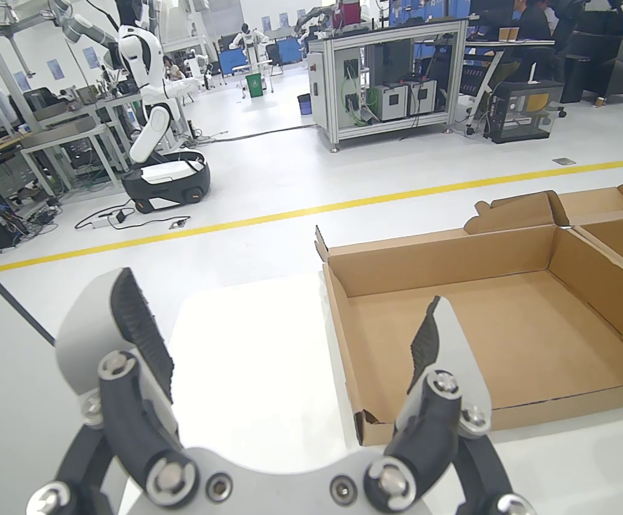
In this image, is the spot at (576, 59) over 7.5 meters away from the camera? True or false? false
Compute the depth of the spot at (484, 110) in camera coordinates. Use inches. Around 114.2 inches.
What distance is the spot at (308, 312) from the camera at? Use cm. Roughly 42.2 centimeters from the viewpoint.
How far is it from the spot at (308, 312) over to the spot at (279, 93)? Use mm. Roughly 6069 millimeters in a straight line.
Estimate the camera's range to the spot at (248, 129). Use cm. Its depth is about 413.1 centimeters.
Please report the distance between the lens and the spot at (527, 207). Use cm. Roughly 45.0 centimeters from the viewpoint.
